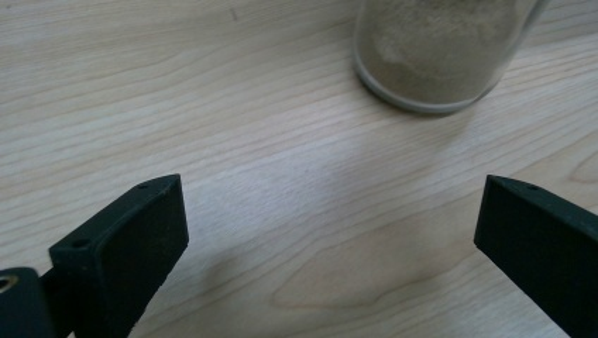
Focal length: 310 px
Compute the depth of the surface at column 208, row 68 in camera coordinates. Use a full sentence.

Along the camera's viewing axis, the surface at column 208, row 68 is 170 millimeters out.

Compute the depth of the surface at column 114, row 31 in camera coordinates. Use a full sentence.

Along the camera's viewing axis, the surface at column 114, row 31 is 185 millimeters out.

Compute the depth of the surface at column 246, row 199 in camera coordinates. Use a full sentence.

Along the camera's viewing axis, the surface at column 246, row 199 is 128 millimeters out.

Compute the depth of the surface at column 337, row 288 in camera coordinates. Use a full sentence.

Along the camera's viewing axis, the surface at column 337, row 288 is 113 millimeters out.

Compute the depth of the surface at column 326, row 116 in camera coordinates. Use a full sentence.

Along the camera's viewing axis, the surface at column 326, row 116 is 155 millimeters out.

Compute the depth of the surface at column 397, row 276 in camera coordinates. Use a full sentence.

Along the camera's viewing axis, the surface at column 397, row 276 is 116 millimeters out.

